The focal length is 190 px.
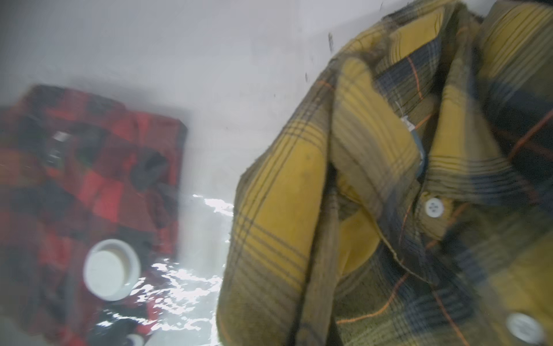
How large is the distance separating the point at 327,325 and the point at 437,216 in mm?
117

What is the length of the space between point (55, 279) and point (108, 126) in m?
0.12

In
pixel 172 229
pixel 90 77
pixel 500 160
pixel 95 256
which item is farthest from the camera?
pixel 90 77

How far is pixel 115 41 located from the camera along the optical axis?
23.8 centimetres

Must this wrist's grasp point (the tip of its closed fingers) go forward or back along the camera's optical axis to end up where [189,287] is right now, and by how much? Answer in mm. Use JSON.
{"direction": "forward", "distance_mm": 90}

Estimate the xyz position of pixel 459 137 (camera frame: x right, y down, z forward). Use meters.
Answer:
(0.123, -0.023, 0.130)

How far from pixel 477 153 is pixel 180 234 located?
242 millimetres

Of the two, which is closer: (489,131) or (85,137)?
(489,131)

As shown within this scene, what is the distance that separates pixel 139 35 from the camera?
9.16 inches

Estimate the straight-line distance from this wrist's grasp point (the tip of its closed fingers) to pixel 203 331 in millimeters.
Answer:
146

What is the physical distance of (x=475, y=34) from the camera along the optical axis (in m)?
0.15

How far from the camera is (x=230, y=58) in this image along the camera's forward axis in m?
0.21

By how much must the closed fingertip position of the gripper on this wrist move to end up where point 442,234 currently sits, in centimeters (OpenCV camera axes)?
(10.8, -1.3, 3.7)

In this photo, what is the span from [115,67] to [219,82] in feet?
0.46

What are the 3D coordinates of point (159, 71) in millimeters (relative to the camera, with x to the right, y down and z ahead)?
(-137, -111, 225)

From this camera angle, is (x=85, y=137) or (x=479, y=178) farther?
(x=85, y=137)

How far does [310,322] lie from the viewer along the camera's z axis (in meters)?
0.06

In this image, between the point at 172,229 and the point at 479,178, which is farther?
the point at 172,229

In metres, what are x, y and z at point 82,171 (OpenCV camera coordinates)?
(-0.165, -0.002, 0.164)

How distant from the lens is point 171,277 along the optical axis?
0.18m

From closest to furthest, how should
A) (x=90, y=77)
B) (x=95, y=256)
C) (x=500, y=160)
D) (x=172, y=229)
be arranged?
(x=500, y=160) < (x=95, y=256) < (x=172, y=229) < (x=90, y=77)

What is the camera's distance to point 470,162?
0.12m

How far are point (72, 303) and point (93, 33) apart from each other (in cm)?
28.3

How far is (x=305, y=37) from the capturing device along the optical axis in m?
0.20

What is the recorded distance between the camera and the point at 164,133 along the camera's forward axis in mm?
188

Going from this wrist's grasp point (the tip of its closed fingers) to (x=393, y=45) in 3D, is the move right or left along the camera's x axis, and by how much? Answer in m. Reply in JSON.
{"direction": "right", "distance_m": 0.074}

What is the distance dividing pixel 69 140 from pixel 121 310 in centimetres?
14.8
